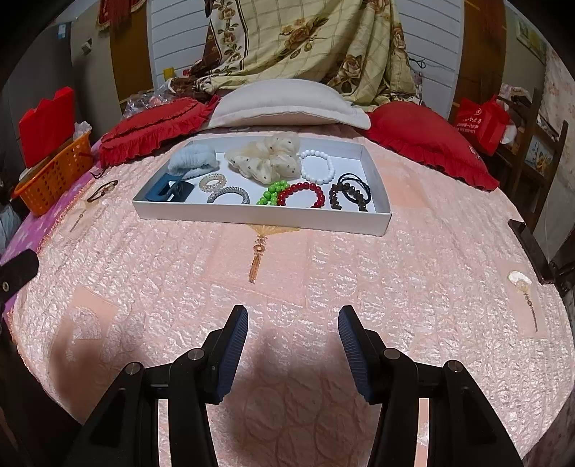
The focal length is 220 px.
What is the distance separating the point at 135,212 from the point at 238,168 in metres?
0.179

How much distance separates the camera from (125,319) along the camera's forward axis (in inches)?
6.63

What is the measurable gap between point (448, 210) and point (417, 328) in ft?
0.763

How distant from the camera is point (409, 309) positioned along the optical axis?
0.594ft

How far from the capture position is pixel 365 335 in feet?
0.280

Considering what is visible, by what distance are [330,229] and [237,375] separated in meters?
0.182

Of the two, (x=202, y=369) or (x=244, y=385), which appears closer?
(x=202, y=369)

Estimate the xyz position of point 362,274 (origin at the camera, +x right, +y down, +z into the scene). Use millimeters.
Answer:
(75, 40, 212)

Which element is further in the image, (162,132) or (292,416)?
(162,132)

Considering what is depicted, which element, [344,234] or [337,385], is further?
[344,234]

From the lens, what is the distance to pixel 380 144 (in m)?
0.454

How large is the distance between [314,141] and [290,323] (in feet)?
1.083

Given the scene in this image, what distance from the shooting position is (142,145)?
414 mm

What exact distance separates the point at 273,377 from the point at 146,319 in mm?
132

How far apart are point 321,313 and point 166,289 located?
15.4 cm

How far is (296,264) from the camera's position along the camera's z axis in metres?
0.221

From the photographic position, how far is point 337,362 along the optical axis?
0.492 feet

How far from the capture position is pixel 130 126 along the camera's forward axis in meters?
0.417

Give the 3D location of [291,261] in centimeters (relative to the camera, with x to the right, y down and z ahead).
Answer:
(0.4, 2.9, 22.3)

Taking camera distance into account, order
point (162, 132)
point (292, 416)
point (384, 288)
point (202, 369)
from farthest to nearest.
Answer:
point (162, 132) > point (384, 288) > point (292, 416) > point (202, 369)

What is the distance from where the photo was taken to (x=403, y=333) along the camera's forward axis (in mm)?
164

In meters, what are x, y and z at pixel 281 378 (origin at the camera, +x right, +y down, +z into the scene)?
(-0.005, 0.109, 0.142)

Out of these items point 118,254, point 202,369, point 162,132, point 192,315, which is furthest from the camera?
point 162,132
